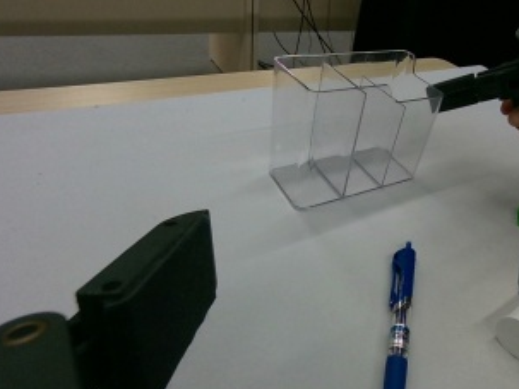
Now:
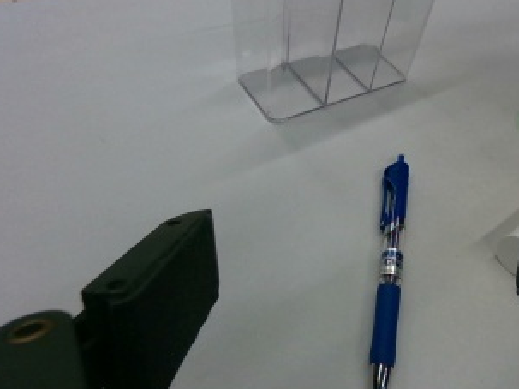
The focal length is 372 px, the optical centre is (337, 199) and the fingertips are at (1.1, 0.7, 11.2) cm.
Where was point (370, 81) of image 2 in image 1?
[382, 178]
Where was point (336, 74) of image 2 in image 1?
[354, 171]
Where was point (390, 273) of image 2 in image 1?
[398, 346]
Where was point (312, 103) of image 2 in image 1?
[332, 195]
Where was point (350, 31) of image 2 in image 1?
[366, 137]
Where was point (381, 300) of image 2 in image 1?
[389, 370]
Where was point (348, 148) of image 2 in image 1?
[362, 234]
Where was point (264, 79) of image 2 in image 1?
[292, 173]
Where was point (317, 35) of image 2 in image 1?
[339, 138]
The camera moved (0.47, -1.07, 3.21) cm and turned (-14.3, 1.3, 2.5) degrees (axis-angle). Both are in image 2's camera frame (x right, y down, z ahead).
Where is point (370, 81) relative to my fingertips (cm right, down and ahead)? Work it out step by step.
In image 1: (382, 178)
Lens distortion: small
Without the rotation = (382, 178) rotated by (14.3, -1.3, -2.5) degrees = (372, 80)
Shift in x = 372 - 370 = 2 px, too small to triangulate
Depth: about 27.9 cm
Right of the camera = (x - centre x) * depth / focal length = (370 - 337) * 27.9 / 372 = 2.5 cm
Down from the camera = (y - centre y) * depth / focal length = (81 - 199) * 27.9 / 372 = -8.8 cm
Offset = (right, down, depth) - fingertips = (2.5, -8.8, 27.9) - (1.1, 0.7, 11.2) = (1.4, -9.5, 16.7) cm
Would closing now pinch that exact spot? no
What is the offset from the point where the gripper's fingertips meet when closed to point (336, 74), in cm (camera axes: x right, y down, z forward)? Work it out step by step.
In image 1: (354, 171)
Lens distortion: small
Without the rotation = (354, 171) rotated by (14.3, -1.3, -2.5) degrees = (343, 73)
Shift in x = 343 - 336 = 7 px, too small to triangulate
Depth: about 25.1 cm
Right of the camera = (x - centre x) * depth / focal length = (336 - 337) * 25.1 / 372 = -0.1 cm
Down from the camera = (y - centre y) * depth / focal length = (74 - 199) * 25.1 / 372 = -8.4 cm
Offset = (right, down, depth) - fingertips = (-0.1, -8.4, 25.1) - (1.1, 0.7, 11.2) = (-1.2, -9.1, 13.9) cm
Would closing now pinch that exact spot? no
